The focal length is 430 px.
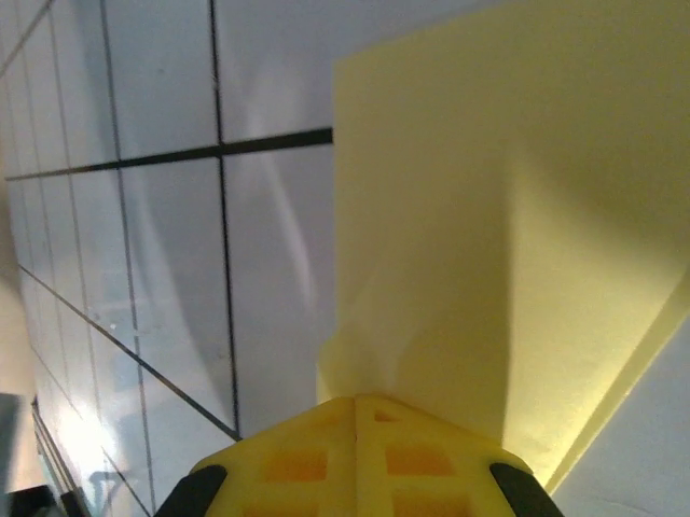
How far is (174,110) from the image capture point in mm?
153

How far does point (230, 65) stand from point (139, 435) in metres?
0.212

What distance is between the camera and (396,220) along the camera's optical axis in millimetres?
85

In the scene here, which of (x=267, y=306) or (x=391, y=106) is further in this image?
(x=267, y=306)

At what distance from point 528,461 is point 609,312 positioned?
30mm

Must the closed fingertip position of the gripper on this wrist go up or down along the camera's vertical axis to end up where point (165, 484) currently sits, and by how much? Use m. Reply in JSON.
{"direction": "down", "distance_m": 0.080}

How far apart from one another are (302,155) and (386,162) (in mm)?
29

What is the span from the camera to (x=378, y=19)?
0.084m

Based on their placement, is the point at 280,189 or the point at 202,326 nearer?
the point at 280,189

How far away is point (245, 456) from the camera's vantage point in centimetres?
6.6

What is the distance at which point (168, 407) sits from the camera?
7.84 inches

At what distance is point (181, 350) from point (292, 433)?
0.397 ft

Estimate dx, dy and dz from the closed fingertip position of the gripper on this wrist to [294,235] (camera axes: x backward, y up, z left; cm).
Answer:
(-1.9, 4.2, 1.5)

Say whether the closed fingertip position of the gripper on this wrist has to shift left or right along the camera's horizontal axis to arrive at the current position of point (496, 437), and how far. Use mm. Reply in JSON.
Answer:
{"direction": "right", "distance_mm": 25}

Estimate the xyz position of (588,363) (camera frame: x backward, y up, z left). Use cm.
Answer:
(-6.4, -1.5, -3.7)

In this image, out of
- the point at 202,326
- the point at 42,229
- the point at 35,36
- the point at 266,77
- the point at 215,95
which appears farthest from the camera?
the point at 42,229

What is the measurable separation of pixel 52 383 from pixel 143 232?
0.364m

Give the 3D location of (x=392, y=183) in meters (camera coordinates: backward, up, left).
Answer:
(-0.084, 0.016, -0.010)

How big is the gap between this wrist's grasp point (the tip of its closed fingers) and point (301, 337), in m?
0.030

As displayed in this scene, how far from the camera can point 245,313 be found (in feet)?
0.446

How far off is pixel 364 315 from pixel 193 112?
0.097 meters

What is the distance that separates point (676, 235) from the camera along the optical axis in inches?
2.12

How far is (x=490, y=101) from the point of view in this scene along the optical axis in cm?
6.8

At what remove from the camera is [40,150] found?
33.2 centimetres

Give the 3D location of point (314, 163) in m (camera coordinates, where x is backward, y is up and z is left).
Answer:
(-0.103, 0.024, 0.007)

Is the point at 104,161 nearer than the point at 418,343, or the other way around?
the point at 418,343

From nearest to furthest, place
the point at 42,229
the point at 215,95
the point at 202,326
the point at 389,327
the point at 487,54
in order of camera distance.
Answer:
the point at 487,54 < the point at 389,327 < the point at 215,95 < the point at 202,326 < the point at 42,229
